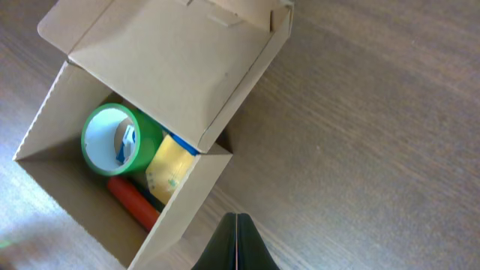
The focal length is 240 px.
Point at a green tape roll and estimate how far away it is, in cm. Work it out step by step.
Pixel: (110, 113)
Edges: (85, 124), (151, 159)
Apparent span = sqrt((151 - 85)^2 + (159 - 124)^2) = 75 px
Actual span: about 9.6 cm
Distance from the camera = focal length * actual span / apparent span = 240 * 9.6 / 75 = 30.7 cm
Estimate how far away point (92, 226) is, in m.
0.25
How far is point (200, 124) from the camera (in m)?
0.22
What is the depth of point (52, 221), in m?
0.38
